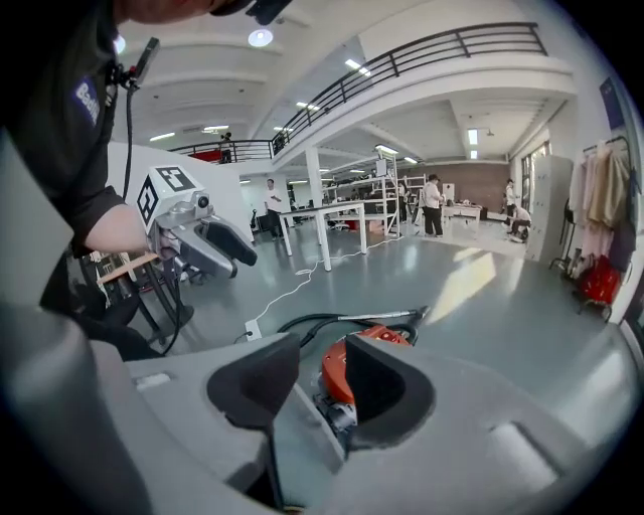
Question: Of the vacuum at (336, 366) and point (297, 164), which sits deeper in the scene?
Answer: The more distant is point (297, 164).

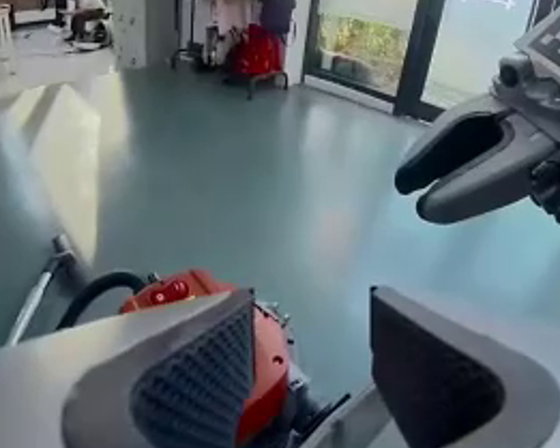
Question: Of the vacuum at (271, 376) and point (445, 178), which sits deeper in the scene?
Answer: The more distant is the vacuum at (271, 376).

